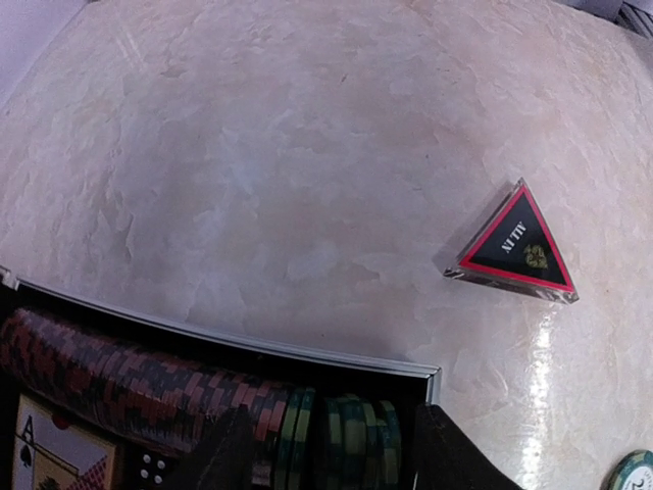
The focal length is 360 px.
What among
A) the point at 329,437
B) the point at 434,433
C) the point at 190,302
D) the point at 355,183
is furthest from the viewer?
the point at 355,183

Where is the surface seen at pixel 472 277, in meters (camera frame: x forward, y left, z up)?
(0.152, -0.064, -0.014)

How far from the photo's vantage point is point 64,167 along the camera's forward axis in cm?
20.7

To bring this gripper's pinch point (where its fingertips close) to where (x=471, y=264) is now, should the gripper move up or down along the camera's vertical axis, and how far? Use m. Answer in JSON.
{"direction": "up", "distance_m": 0.042}

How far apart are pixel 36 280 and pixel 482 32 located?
0.365 metres

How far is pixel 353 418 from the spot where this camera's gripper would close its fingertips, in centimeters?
1.1

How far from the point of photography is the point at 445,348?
5.79 inches

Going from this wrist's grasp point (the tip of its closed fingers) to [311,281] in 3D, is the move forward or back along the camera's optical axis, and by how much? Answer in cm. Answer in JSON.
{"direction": "forward", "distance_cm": 6.9}

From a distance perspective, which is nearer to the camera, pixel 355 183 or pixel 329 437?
pixel 329 437

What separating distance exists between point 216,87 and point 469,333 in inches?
8.44

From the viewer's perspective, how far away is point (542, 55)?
223 millimetres

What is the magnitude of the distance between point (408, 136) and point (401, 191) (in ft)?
0.123

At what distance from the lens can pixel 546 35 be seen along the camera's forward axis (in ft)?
0.769

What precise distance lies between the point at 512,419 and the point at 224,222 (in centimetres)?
16.7

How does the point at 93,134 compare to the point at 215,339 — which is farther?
the point at 93,134

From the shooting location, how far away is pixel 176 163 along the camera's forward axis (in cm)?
19.7

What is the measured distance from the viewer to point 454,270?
0.152 metres

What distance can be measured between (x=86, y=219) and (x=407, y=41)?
249mm

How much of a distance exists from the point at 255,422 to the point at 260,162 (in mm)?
136

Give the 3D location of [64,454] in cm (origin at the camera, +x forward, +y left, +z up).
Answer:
(10.9, 11.5, -9.1)

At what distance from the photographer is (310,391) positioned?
4.45 inches

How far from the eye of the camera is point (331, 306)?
158 mm

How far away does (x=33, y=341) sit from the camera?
11.3 centimetres

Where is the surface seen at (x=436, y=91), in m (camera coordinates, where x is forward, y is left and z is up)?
(0.207, -0.068, 0.097)

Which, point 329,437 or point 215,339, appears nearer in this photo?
point 329,437

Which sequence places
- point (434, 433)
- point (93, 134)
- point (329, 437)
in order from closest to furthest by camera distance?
point (434, 433)
point (329, 437)
point (93, 134)

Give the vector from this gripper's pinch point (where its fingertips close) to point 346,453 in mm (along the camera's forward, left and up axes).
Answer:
(1, -4, -11)
